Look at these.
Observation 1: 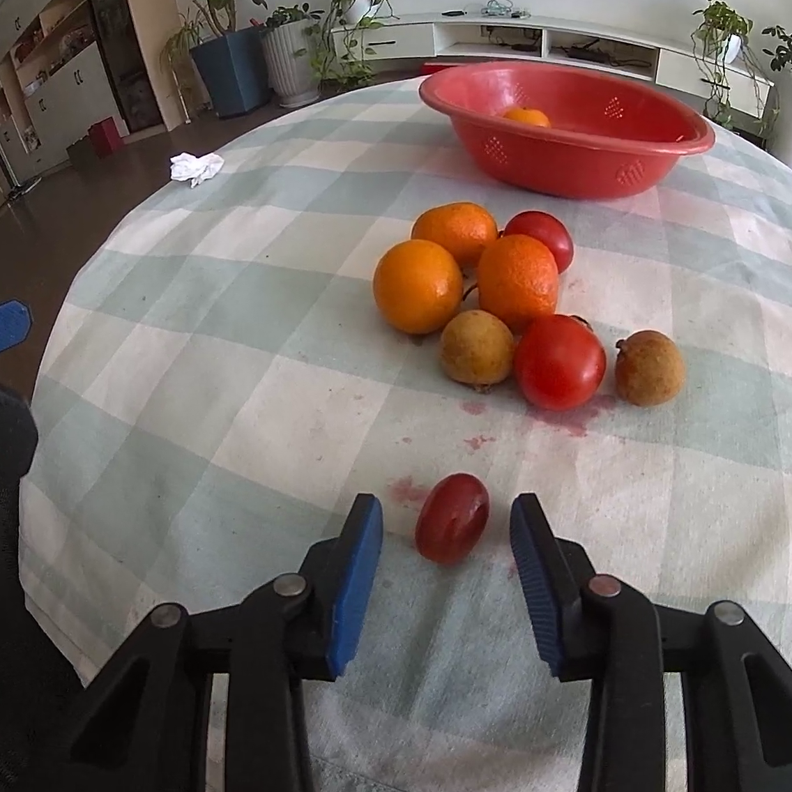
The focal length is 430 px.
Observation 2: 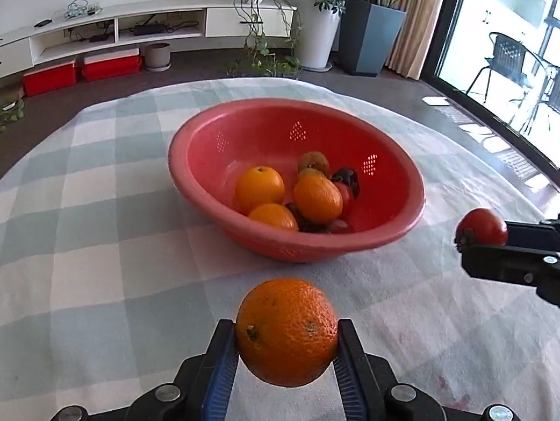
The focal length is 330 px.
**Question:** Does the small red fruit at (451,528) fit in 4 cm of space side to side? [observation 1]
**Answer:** yes

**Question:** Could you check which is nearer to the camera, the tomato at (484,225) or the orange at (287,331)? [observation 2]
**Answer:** the orange

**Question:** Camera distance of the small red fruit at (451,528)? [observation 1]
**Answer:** roughly 11.6 cm

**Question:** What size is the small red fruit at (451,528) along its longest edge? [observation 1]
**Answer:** roughly 2.8 cm

